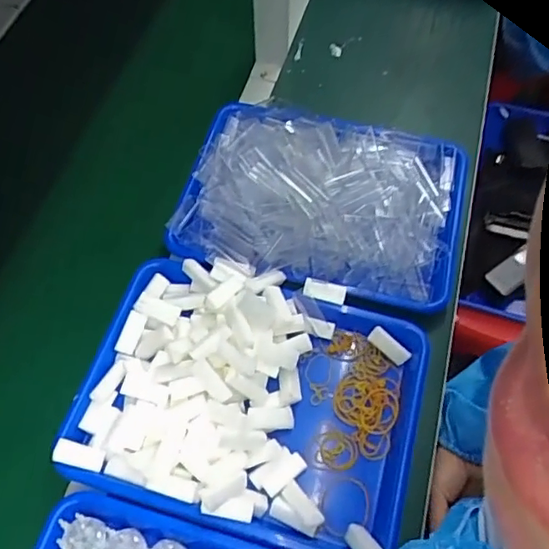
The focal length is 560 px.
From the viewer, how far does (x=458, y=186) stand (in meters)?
0.680

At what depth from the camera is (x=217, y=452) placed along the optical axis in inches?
20.26

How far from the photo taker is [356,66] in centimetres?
82.7

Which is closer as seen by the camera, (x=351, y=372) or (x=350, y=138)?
(x=351, y=372)

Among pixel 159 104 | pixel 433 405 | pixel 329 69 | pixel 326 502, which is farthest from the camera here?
pixel 159 104

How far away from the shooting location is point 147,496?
51.7cm

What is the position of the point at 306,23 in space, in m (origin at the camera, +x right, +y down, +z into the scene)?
(0.049, -0.386, 0.859)

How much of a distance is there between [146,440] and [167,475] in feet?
0.126

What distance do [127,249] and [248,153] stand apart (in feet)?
2.497

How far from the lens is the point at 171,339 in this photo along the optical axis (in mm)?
586

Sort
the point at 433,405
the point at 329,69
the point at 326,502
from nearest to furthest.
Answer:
the point at 326,502, the point at 433,405, the point at 329,69

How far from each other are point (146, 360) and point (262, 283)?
0.147 m

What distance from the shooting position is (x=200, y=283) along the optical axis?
60.9cm

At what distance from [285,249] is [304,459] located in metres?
0.217

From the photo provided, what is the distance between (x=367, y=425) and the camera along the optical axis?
1.844 ft

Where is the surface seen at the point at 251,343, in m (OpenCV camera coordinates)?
(-0.023, 0.069, 0.561)

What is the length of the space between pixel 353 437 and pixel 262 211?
0.835 feet

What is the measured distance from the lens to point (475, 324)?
98.8 centimetres

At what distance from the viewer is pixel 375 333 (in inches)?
23.60

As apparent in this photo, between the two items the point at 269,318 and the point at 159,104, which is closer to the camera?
the point at 269,318

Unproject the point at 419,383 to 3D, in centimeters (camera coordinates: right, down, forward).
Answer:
(15.1, 11.4, 58.3)

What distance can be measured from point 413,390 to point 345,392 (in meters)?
0.070

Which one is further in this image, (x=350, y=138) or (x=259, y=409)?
(x=350, y=138)
